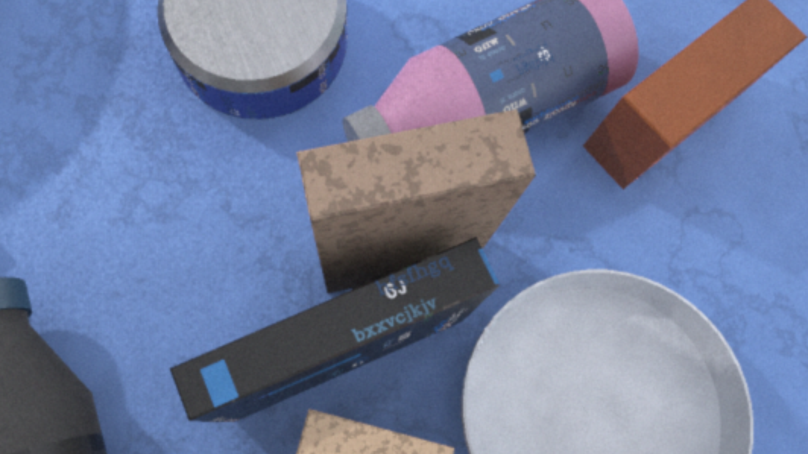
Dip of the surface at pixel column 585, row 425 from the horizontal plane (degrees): 0 degrees
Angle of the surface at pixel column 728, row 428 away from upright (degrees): 12 degrees
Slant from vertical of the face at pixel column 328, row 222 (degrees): 2 degrees
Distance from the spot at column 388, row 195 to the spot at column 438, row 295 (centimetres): 4.3 cm
